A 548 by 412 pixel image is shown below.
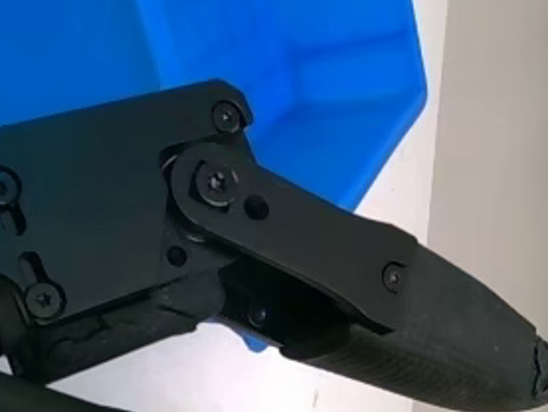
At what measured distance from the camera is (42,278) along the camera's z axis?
78 millimetres

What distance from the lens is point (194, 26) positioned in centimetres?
34.6

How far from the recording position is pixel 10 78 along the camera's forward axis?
22.0 cm

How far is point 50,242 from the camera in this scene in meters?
0.078

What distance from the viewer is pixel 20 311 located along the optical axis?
7.7 cm

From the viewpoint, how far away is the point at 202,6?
1.153 ft

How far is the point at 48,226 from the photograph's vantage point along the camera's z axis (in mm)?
78

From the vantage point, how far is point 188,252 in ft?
0.285

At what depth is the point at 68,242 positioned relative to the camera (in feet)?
0.259
